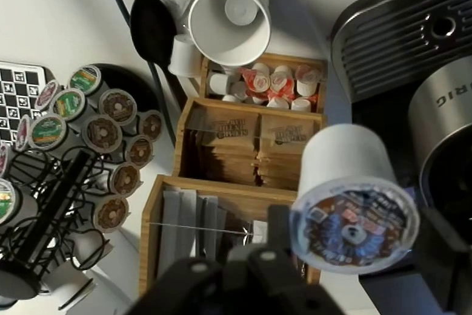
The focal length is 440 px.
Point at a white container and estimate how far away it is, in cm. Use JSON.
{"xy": [354, 212], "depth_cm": 16.1}
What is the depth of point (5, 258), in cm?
45.7
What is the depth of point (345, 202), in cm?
15.9
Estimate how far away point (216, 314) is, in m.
0.115
